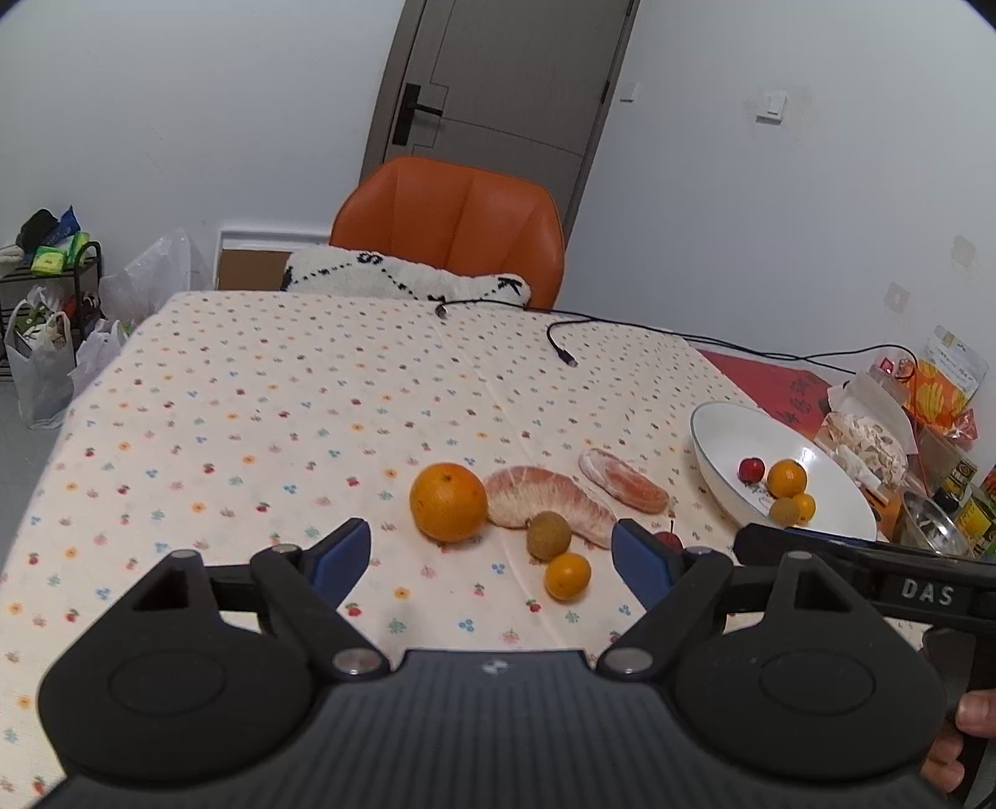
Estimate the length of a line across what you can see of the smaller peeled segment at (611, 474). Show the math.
Physical size ≈ 7.1 cm
Opposite edges: (581, 453), (663, 510)
Apparent size = √((663 - 581)² + (510 - 453)²) = 100 px
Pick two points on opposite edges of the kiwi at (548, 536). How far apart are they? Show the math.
Physical size ≈ 2.4 cm
Opposite edges: (526, 536), (571, 536)
Apparent size = 571 - 526 = 45 px
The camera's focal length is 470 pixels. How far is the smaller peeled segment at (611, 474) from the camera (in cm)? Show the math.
Depth = focal length · physical size / apparent size = 470 · 7.1 / 100 = 33.4 cm
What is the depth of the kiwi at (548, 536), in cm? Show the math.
Depth = focal length · physical size / apparent size = 470 · 2.4 / 45 = 25.1 cm
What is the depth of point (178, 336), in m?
0.340
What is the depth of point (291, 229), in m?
1.450
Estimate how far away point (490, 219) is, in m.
0.899
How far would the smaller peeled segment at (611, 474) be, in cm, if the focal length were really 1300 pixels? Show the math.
Depth = focal length · physical size / apparent size = 1300 · 7.1 / 100 = 92.3 cm
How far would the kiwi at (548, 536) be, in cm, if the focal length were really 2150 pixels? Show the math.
Depth = focal length · physical size / apparent size = 2150 · 2.4 / 45 = 114.7 cm
